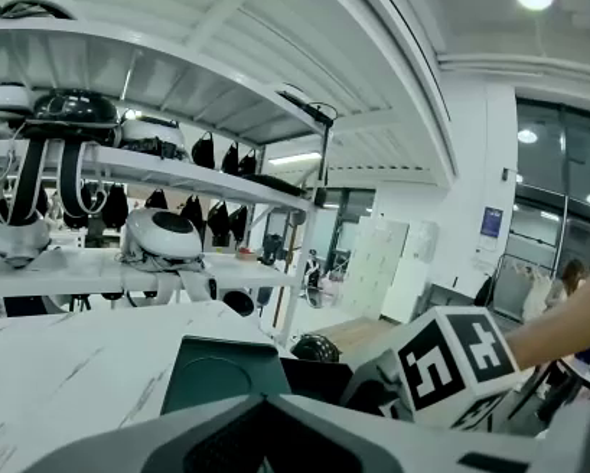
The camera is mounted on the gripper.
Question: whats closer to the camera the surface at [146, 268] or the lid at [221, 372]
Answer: lid at [221, 372]

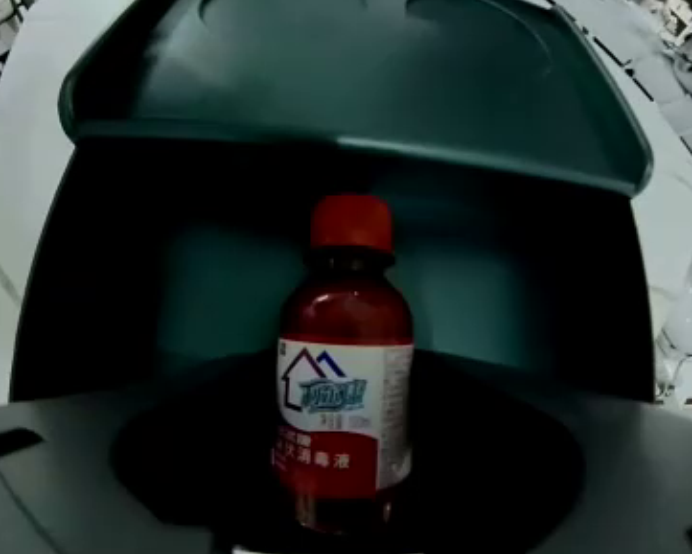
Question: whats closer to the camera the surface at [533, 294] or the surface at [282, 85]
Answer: surface at [282, 85]

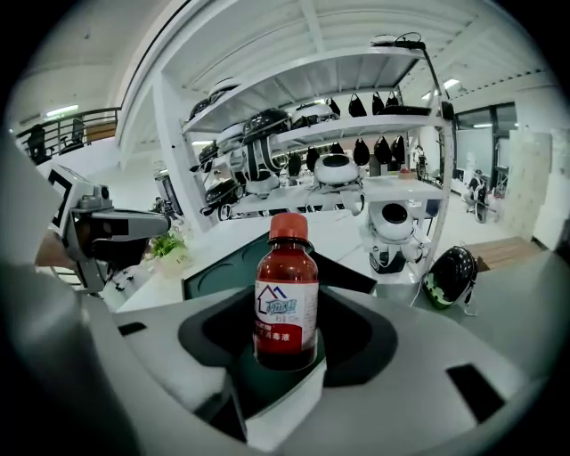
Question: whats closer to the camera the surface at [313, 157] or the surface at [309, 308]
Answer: surface at [309, 308]

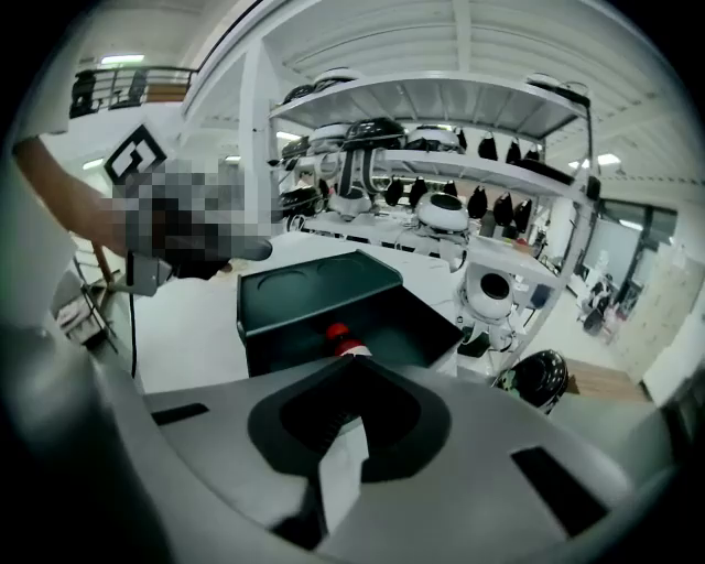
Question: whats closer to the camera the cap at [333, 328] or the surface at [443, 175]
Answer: cap at [333, 328]

